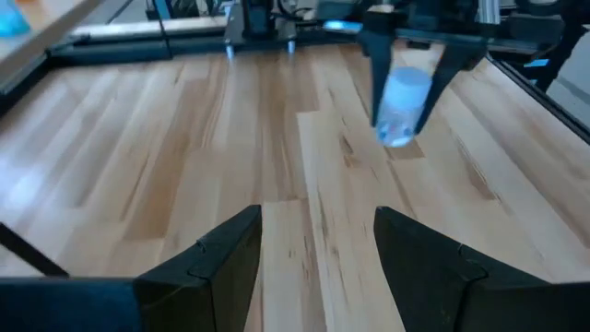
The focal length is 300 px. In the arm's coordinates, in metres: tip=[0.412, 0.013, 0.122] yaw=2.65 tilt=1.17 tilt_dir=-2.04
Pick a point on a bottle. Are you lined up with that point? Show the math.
Bottle: at (15, 27)
Where the gripper would land, going straight down: below the picture
Gap right in the picture ≈ -0.226 m
Gap up in the picture ≈ 0.173 m
Picture right, in the arm's axes = (cos(yaw), sin(yaw)) = (cos(2.65), sin(2.65)) = (-0.882, 0.472)
Picture up, in the arm's axes = (-sin(yaw), cos(yaw)) = (-0.472, -0.882)
Move = gap right × picture right + gap up × picture up = -0.226 × (-0.882, 0.472) + 0.173 × (-0.472, -0.882) = (0.118, -0.259) m
Goal = tip + move = (0.412, 0.013) + (0.118, -0.259) = (0.530, -0.246) m
Distance to move = √(0.118² + (-0.259)²) = 0.285 m
Lined up (within 0.02 m)? 0.285 ≥ 0.02, so no
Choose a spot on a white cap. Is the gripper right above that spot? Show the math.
White cap: at (410, 95)
Where the gripper would land, going straight down: below the picture
Gap right in the picture ≈ 0.077 m
Gap up in the picture ≈ 0.143 m
Picture right, in the arm's axes = (cos(yaw), sin(yaw)) = (cos(2.65), sin(2.65)) = (-0.882, 0.472)
Picture up, in the arm's axes = (-sin(yaw), cos(yaw)) = (-0.472, -0.882)
Move = gap right × picture right + gap up × picture up = 0.077 × (-0.882, 0.472) + 0.143 × (-0.472, -0.882) = (-0.135, -0.090) m
Goal = tip + move = (0.412, 0.013) + (-0.135, -0.090) = (0.277, -0.077) m
Distance to move = √((-0.135)² + (-0.090)²) = 0.162 m
Lined up (within 0.02 m)? 0.162 ≥ 0.02, so no
